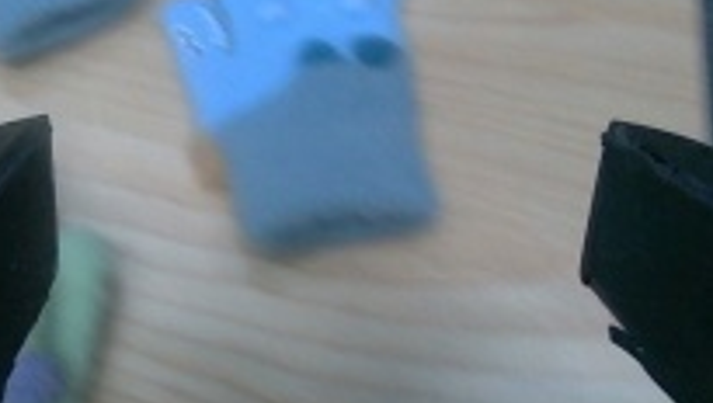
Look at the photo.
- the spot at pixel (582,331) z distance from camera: 8.5 in
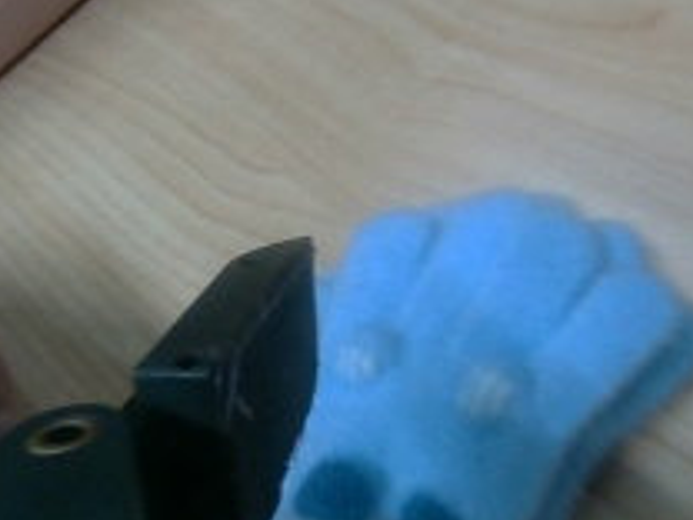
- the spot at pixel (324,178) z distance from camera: 8.0 in
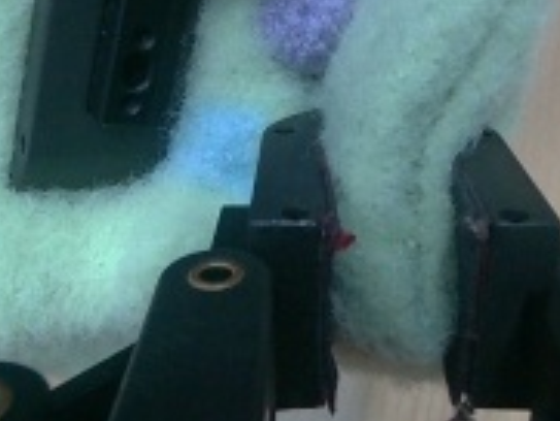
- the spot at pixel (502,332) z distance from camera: 3.0 in
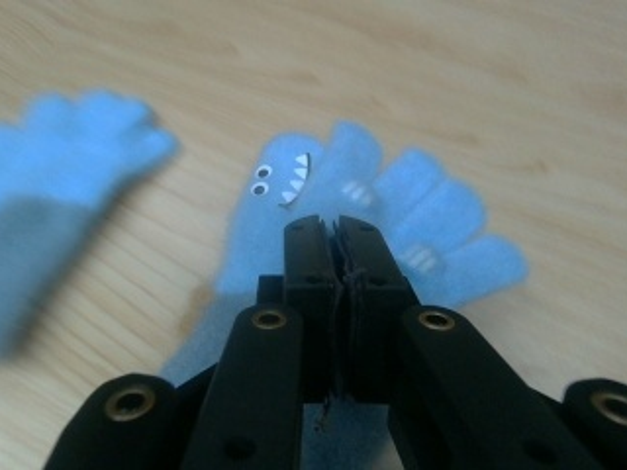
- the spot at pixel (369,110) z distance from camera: 8.4 in
